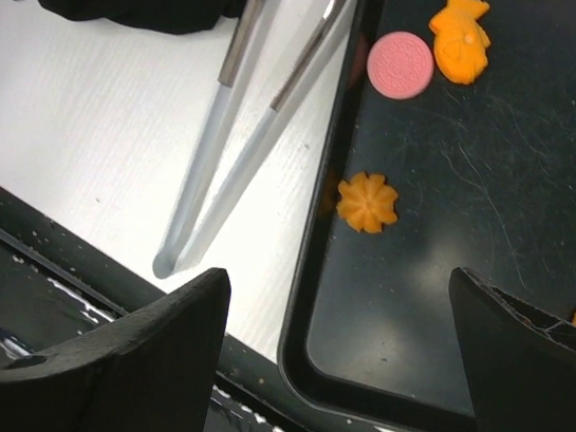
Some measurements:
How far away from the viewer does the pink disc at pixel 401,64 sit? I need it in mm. ~306 mm
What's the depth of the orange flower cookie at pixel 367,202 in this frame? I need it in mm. ~312 mm
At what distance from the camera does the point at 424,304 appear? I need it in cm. ~31.7 cm
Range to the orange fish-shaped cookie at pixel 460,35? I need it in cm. ~28.7 cm
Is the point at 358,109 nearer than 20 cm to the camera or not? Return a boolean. False
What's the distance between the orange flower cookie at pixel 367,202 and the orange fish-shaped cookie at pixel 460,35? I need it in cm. ~12.5 cm
